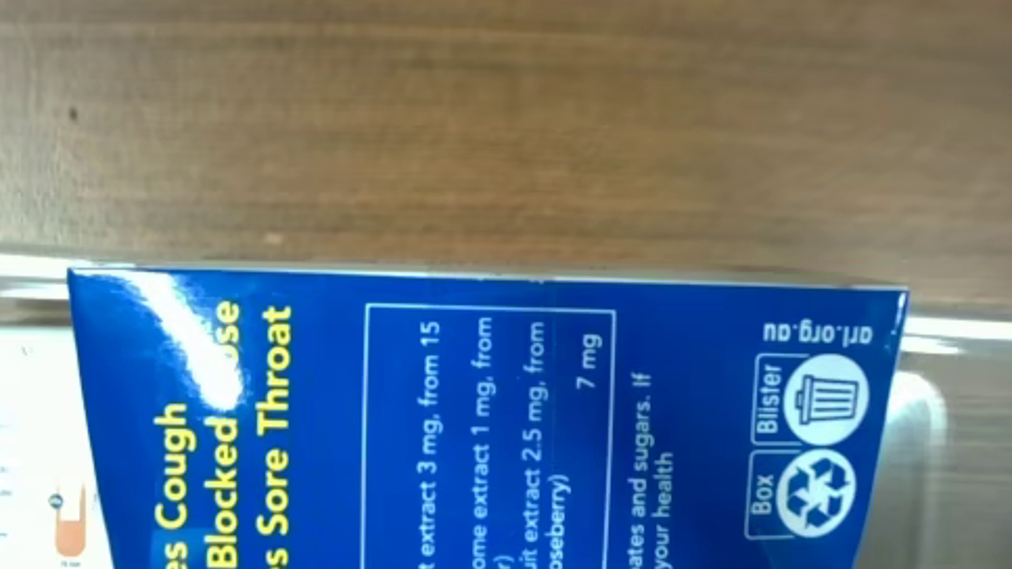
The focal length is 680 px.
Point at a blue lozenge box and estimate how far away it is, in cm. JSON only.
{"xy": [486, 492], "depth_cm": 6.6}
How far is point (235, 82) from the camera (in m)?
0.191
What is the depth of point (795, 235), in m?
0.211
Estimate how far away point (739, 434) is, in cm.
6.7
